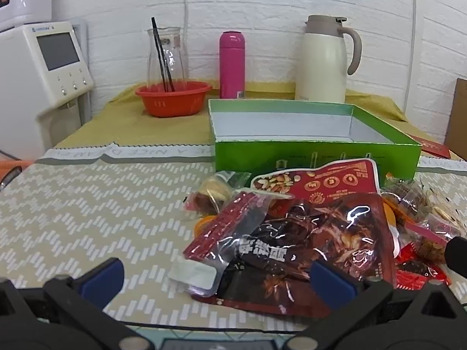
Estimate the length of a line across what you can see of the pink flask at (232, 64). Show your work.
True size ~ 6.2 cm
Endpoints: (219, 64), (245, 64)
Size in pixels = 245 - 219 = 26 px
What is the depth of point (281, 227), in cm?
21.7
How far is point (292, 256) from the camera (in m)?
0.20
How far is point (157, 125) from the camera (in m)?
0.58
